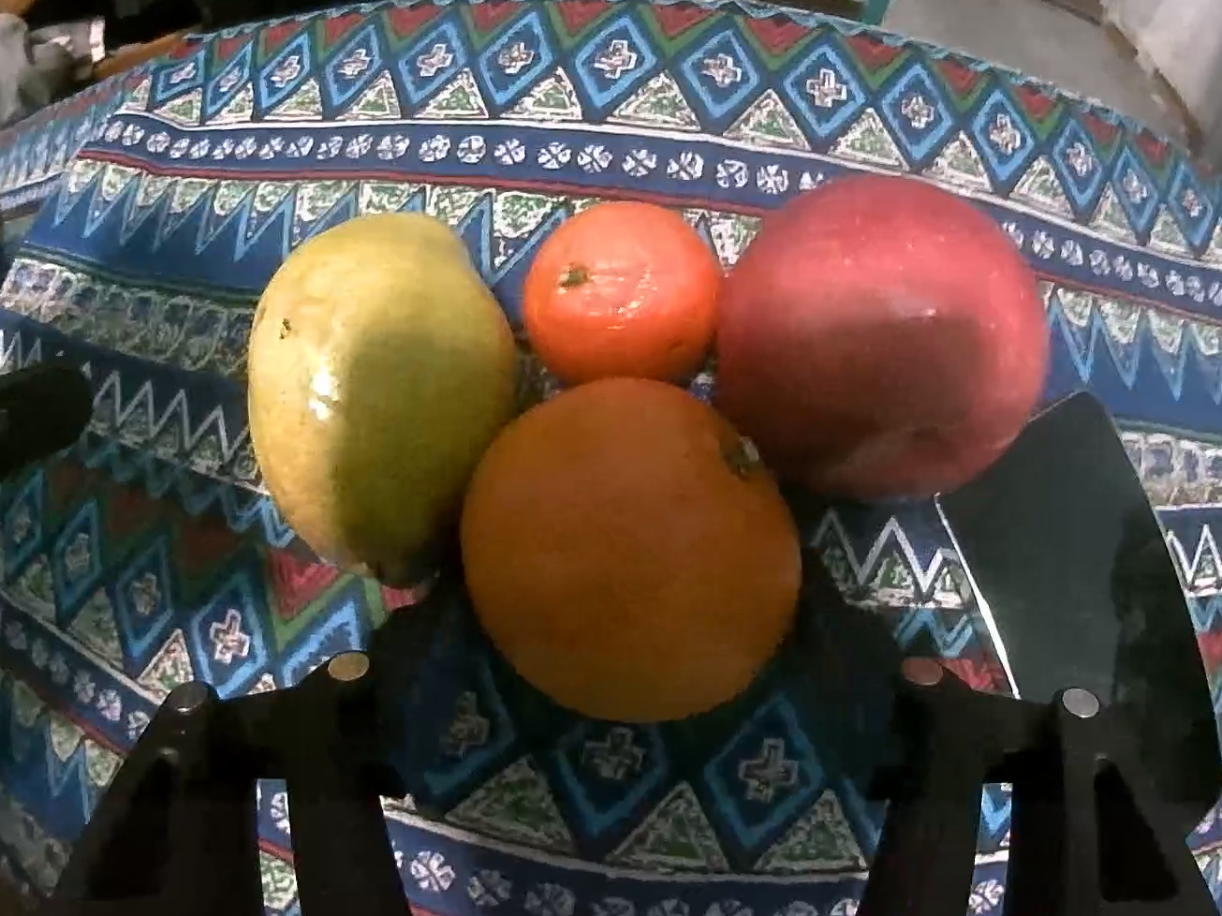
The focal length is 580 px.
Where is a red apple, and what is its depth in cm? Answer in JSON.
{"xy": [880, 318], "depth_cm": 8.6}
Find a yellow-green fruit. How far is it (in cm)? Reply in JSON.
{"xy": [380, 348], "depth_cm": 9.0}
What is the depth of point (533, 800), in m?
0.11
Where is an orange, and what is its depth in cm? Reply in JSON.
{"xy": [630, 542], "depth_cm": 8.2}
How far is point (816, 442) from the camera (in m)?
0.10
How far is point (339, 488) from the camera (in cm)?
9.0
